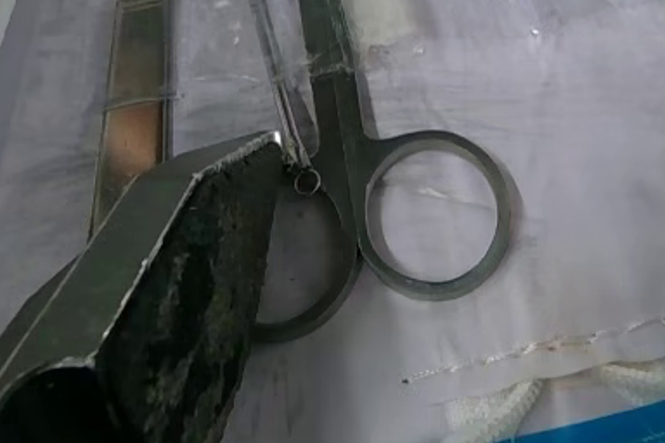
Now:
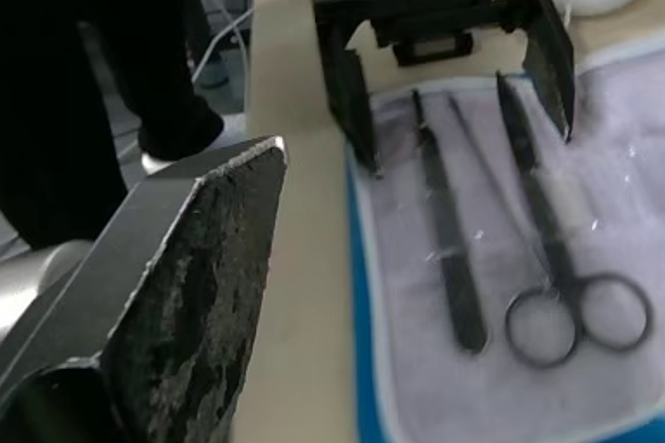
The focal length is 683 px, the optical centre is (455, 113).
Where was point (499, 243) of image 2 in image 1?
[233, 80]
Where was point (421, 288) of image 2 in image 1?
[48, 166]
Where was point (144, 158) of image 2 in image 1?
hidden
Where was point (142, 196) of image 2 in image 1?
on the gripper
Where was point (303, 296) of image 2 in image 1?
out of view
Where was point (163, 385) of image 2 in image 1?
on the gripper
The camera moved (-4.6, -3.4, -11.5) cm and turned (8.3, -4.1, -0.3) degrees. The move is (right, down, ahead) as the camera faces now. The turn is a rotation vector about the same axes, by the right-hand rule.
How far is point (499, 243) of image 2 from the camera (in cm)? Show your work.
Same point in image 1: (233, 80)
Lens distortion: small
Corrected for the turn = (233, 80) rotated by (-8.3, 4.1, 0.3) degrees = (285, 178)
Parallax in x = 285 − 499 = -214 px
Pixels from centre = 285 − 455 = -170 px
Depth = (focal length × move right − pixels from centre × move ahead) ÷ parallax = (683 × (-4.6) − (-170) × (-11.5)) ÷ (-214) = (-3141.8 − 1955) ÷ (-214) = -5096.8 ÷ (-214) = 23.8 cm
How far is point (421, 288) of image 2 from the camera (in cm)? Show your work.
Same point in image 1: (48, 166)
Lens distortion: small
Corrected for the turn = (48, 166) rotated by (-8.3, 4.1, 0.3) degrees = (103, 261)
Parallax in x = 103 − 421 = -318 px
Pixels from centre = 103 − 455 = -352 px
Depth = (focal length × move right − pixels from centre × move ahead) ÷ parallax = (683 × (-4.6) − (-352) × (-11.5)) ÷ (-318) = (-3141.8 − 4048) ÷ (-318) = -7189.8 ÷ (-318) = 22.6 cm
